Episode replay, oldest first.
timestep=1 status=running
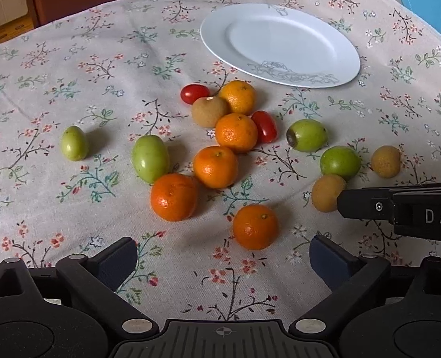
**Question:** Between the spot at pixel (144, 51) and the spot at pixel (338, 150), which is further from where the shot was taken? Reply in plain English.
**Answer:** the spot at pixel (144, 51)

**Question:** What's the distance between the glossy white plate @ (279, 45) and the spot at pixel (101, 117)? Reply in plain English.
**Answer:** roughly 23.2 cm

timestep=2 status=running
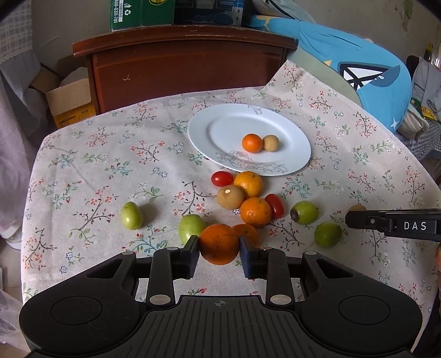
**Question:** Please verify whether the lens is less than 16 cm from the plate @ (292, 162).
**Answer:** No.

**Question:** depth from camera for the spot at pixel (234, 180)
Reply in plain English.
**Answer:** Looks like 24.5 cm.

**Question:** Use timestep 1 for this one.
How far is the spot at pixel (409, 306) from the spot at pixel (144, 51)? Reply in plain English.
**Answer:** Just about 33.6 cm.

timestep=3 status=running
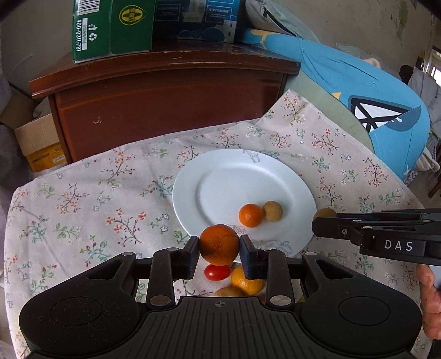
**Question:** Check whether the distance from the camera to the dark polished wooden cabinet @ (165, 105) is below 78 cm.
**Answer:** Yes.

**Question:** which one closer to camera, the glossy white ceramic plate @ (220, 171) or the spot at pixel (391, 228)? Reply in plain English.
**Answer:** That would be the spot at pixel (391, 228).

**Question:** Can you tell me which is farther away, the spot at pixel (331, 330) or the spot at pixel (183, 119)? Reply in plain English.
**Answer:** Farther: the spot at pixel (183, 119)

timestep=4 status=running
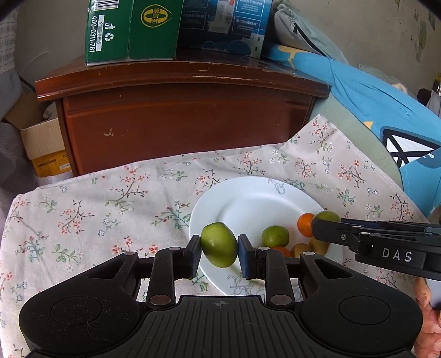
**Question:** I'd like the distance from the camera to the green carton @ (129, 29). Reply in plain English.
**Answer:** Somewhere near 17.2 cm.

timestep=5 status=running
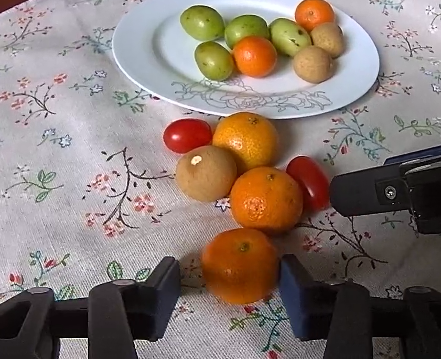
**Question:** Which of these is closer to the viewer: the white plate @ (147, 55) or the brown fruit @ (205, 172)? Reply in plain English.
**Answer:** The brown fruit is closer to the camera.

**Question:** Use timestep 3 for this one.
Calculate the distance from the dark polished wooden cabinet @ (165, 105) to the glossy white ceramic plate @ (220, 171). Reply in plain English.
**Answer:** About 14.5 cm, straight-line.

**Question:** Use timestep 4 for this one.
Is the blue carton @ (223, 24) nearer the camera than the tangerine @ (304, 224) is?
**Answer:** No.

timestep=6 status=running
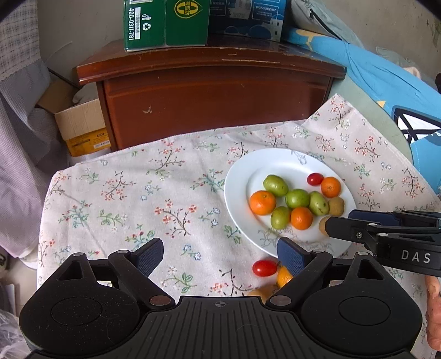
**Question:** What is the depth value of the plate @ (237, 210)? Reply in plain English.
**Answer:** Roughly 25.3 cm.

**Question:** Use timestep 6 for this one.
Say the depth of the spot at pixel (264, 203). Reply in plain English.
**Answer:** 24.6 cm, roughly.

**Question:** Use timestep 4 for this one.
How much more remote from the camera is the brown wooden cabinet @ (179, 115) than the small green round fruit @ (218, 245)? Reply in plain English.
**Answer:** Close to 15.1 cm.

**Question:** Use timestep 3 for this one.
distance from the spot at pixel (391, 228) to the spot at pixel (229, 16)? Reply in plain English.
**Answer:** Estimated: 55.6 cm.

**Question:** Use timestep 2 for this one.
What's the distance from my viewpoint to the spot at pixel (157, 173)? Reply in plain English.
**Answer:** I'd say 26.2 cm.

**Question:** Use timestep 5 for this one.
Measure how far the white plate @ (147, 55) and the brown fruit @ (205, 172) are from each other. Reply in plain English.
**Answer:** 12.9 cm

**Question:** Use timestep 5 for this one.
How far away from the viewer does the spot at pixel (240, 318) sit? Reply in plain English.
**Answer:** Estimated at 15.7 cm.

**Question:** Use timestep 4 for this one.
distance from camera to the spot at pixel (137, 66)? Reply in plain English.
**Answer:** 20.1 cm or so.

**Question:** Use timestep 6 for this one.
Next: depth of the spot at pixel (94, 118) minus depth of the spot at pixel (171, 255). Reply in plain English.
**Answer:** My estimate is 14.7 cm.

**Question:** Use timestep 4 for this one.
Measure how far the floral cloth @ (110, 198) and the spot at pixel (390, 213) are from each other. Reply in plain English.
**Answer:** Looks like 44.4 cm.

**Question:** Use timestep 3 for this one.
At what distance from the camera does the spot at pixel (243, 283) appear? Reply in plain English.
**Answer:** Looks like 18.5 cm.

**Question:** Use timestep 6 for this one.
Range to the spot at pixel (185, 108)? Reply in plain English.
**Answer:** Close to 31.2 cm.

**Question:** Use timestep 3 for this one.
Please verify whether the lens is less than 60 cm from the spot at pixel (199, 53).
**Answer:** Yes.

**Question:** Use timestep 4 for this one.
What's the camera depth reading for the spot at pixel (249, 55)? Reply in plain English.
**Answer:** Somewhere near 44.8 cm.

